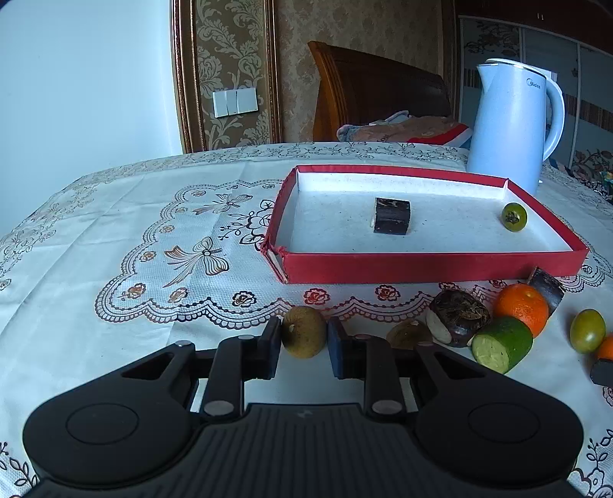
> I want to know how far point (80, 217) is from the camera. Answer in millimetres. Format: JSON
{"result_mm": 348}
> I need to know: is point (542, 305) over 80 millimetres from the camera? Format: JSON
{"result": true}
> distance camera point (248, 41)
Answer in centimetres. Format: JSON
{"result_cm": 78.5}
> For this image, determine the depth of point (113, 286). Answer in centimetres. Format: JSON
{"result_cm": 21.6}
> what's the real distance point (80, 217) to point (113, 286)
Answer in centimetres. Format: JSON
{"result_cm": 23.9}
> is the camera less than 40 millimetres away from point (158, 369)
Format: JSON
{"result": false}
